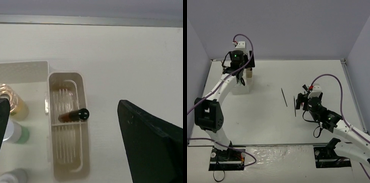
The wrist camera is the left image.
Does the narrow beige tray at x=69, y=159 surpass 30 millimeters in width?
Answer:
Yes.
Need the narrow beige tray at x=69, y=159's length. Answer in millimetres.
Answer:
123 millimeters.
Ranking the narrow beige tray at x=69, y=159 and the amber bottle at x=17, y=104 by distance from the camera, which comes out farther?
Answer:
The amber bottle.
